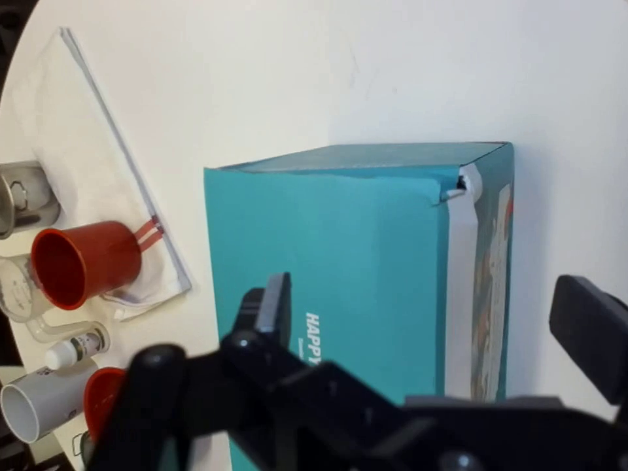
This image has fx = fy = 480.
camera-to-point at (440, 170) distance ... 23.3 cm
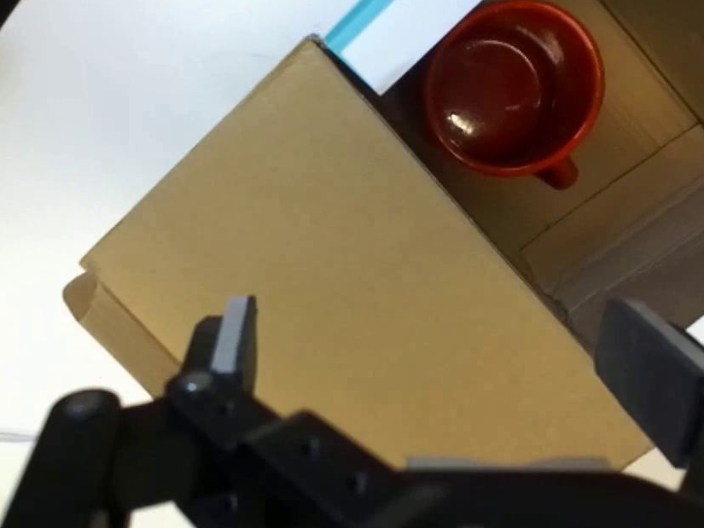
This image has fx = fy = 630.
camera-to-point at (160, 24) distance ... 40.9 cm
